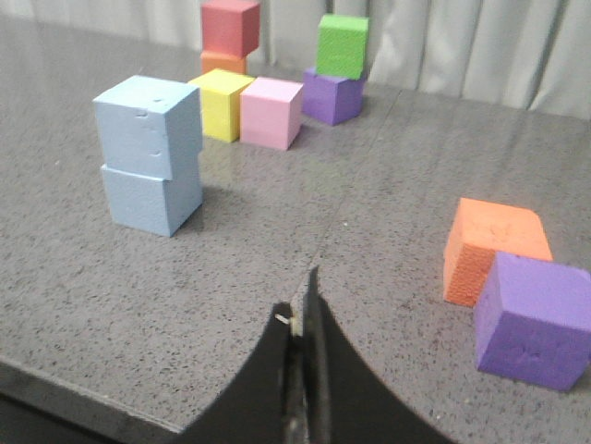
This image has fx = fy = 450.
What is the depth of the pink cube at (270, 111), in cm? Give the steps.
Physical span: about 8.4 cm
Edge pixels: (268, 146), (273, 79)
Apparent span = sqrt((273 - 268)^2 + (146 - 79)^2) = 67 px
Distance from the camera = focal length * physical span / apparent span = 450 * 8.4 / 67 = 56.4 cm
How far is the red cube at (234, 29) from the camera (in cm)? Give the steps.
Physical span: about 7.8 cm
Edge pixels: (202, 29), (259, 29)
Apparent span = 259 - 202 = 57 px
Distance from the camera = focal length * physical span / apparent span = 450 * 7.8 / 57 = 61.6 cm
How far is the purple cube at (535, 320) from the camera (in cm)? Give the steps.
Physical span: about 8.0 cm
Edge pixels: (521, 379), (550, 262)
Apparent span = sqrt((550 - 521)^2 + (379 - 262)^2) = 121 px
Distance from the camera = focal length * physical span / apparent span = 450 * 8.0 / 121 = 29.8 cm
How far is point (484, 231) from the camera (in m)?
0.338
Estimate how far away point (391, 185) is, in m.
0.499
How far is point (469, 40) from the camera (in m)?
0.681
